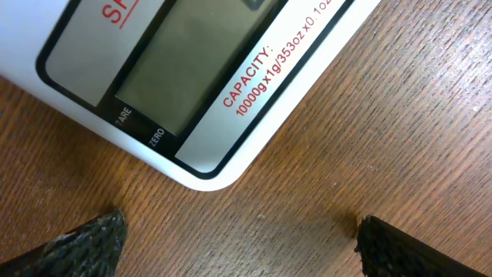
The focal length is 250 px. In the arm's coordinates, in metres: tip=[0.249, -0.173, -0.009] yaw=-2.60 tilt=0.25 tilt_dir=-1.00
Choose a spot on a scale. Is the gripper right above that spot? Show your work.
Scale: at (183, 75)
Where the gripper would land: (244, 221)
Offset right in the image ≈ -0.016 m
Offset up in the image ≈ 0.055 m
Image right, in the arm's axes = (cos(yaw), sin(yaw)) = (cos(-2.60), sin(-2.60)) = (-0.857, -0.516)
Image up, in the arm's axes = (-sin(yaw), cos(yaw)) = (0.516, -0.857)
Move = offset right · image right + offset up · image up = -0.016 · (-0.857, -0.516) + 0.055 · (0.516, -0.857) = (0.042, -0.039) m
Goal = tip + move = (0.249, -0.173) + (0.042, -0.039) = (0.291, -0.212) m
Distance to move = √(0.042² + (-0.039)²) = 0.057 m
Lined up (within 0.02 m)? 0.057 ≥ 0.02, so no
